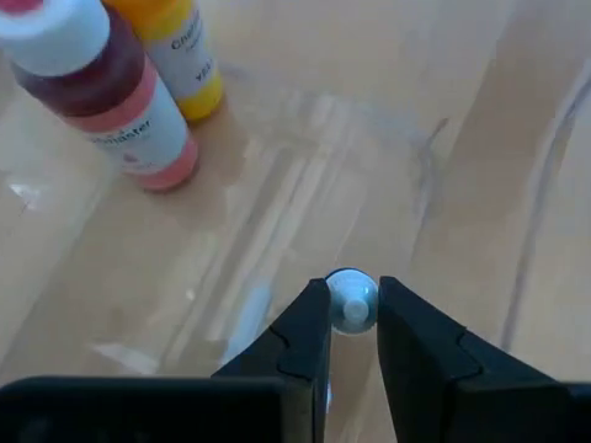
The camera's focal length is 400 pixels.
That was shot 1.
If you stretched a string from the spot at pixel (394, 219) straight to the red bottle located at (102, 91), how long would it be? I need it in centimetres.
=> 12.7 cm
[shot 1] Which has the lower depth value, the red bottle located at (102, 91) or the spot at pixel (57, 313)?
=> The red bottle located at (102, 91)
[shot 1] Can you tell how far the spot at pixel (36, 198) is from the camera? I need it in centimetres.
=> 18.9 cm
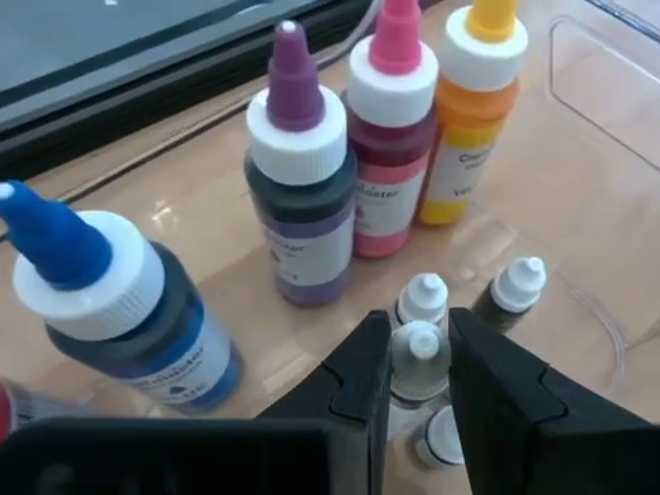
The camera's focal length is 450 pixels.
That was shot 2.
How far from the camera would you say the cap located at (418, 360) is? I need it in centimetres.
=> 10.1 cm
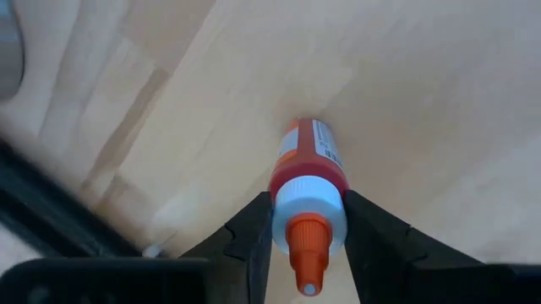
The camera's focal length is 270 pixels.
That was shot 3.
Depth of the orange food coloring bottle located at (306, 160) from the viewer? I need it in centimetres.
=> 10.9 cm
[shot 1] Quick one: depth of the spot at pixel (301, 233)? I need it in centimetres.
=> 18.4 cm
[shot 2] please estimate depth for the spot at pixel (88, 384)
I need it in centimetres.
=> 19.0 cm
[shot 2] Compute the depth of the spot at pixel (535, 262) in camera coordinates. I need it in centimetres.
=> 15.0 cm
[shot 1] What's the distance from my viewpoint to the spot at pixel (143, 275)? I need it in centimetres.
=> 18.1 cm
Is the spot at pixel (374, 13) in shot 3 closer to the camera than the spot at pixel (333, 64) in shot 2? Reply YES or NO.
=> YES
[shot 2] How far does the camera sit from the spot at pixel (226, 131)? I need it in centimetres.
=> 26.7 cm
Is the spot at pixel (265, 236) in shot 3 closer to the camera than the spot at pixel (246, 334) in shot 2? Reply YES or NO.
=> YES
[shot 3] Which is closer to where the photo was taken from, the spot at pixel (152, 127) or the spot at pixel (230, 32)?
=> The spot at pixel (230, 32)
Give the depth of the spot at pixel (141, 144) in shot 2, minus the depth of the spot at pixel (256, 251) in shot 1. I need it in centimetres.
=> 7.2 cm
